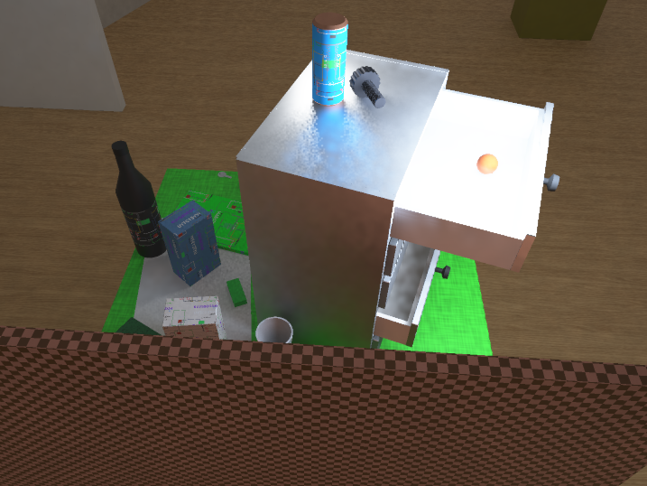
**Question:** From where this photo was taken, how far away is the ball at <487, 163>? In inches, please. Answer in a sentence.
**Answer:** In camera coordinates, the ball at <487, 163> has a depth of 33.4 in.

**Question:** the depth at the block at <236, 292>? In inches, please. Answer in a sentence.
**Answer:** The block at <236, 292> lies at roughly 45.0 in from the camera.

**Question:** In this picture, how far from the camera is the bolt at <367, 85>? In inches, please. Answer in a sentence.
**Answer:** By my estimate, the bolt at <367, 85> is 32.8 in from the camera.

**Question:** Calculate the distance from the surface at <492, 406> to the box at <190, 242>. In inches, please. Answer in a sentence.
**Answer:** Between the surface at <492, 406> and the box at <190, 242>, the distance is 30.1 in.

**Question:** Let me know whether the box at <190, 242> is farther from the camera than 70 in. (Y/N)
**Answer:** N

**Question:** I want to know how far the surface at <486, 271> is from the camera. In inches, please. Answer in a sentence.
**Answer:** The picture puts the surface at <486, 271> at a depth of 86.6 in.

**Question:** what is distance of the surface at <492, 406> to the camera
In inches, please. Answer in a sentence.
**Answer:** From where the picture was taken, the surface at <492, 406> is about 18.8 in away.

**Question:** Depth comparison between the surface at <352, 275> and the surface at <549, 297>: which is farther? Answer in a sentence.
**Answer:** As for the surface at <352, 275> and the surface at <549, 297>, the farther away is the surface at <549, 297>.

